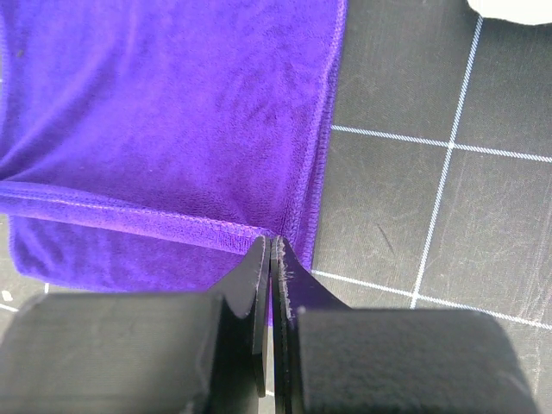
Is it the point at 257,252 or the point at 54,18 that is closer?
the point at 257,252

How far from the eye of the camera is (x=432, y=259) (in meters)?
0.237

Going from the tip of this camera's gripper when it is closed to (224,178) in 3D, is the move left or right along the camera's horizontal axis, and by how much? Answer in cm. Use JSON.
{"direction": "left", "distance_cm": 3.5}

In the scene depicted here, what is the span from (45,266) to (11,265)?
0.068m

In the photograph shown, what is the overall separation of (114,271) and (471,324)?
0.940 ft

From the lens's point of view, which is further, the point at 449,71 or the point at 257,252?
the point at 449,71

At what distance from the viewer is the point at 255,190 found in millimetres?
236

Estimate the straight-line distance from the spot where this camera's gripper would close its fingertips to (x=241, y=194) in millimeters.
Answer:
96

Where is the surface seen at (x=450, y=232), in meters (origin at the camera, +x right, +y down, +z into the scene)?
(0.120, 0.018, 0.232)

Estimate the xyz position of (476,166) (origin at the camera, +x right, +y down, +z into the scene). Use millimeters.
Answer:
(134, -27, 225)

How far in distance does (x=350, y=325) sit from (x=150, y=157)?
0.254 m

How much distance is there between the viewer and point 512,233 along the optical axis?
8.80 inches

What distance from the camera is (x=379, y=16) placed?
23.2cm

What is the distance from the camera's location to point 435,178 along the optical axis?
0.761 feet

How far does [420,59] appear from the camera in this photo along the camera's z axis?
0.747 ft

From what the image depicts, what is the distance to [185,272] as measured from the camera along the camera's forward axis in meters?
0.256

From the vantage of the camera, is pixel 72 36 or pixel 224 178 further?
pixel 72 36

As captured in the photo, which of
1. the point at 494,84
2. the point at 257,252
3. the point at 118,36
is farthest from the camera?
the point at 118,36

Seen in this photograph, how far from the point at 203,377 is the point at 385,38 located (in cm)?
25.4

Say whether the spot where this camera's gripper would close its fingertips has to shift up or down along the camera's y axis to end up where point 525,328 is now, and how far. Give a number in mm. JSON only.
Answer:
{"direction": "down", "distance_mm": 64}

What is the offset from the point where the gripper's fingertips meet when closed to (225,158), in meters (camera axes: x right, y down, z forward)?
(-0.034, -0.053, 0.093)

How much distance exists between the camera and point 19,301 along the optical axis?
1.073 feet

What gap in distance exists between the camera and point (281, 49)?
0.229 meters

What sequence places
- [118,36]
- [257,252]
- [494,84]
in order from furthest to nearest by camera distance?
[118,36] → [494,84] → [257,252]

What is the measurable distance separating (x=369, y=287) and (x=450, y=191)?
0.089m

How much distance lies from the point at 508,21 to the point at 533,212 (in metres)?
0.124

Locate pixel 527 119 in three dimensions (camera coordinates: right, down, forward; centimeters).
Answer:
(16.2, -5.6, 21.6)
